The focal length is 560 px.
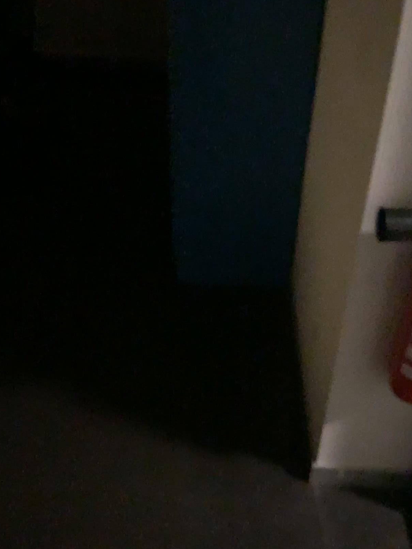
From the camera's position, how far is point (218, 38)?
1812 mm

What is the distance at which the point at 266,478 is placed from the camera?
5.35 feet

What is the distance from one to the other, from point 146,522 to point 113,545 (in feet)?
0.33

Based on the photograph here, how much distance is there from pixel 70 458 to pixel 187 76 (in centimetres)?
129

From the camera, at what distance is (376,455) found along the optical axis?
1568mm

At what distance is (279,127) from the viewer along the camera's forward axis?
6.49 ft

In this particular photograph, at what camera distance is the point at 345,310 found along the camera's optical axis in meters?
1.31

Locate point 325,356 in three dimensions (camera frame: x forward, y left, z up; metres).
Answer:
(1.56, -0.33, -0.23)

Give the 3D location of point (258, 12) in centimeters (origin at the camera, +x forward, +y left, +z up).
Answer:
(176, -17, 84)

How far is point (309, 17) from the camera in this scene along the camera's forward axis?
1756mm

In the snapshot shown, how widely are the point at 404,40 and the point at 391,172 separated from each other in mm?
250

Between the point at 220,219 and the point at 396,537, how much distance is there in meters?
1.25

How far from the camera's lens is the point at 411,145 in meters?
1.04

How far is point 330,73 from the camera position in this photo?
1.59 m

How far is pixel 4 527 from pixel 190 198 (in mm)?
1261

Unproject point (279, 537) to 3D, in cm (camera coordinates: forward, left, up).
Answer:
(149, -19, -69)

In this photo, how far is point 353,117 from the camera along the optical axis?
125 centimetres

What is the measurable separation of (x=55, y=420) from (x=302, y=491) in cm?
79
